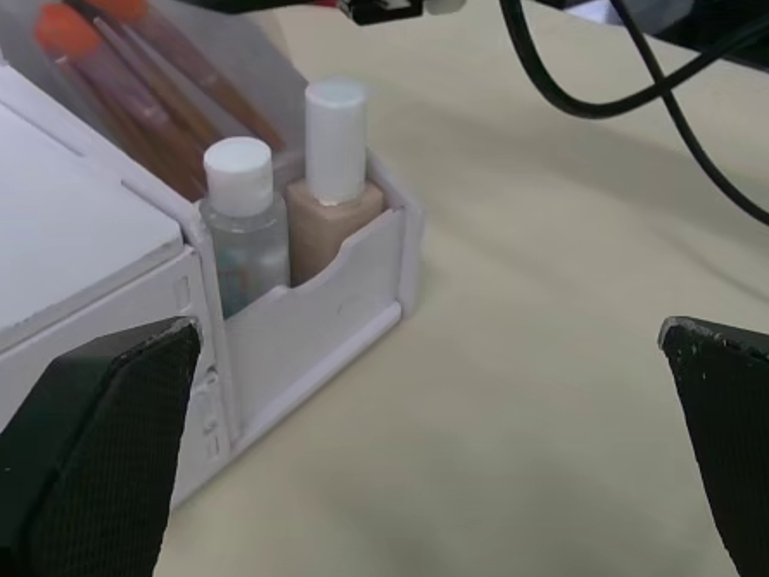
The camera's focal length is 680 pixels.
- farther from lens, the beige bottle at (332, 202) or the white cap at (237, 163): beige bottle
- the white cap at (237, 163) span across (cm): 2.2
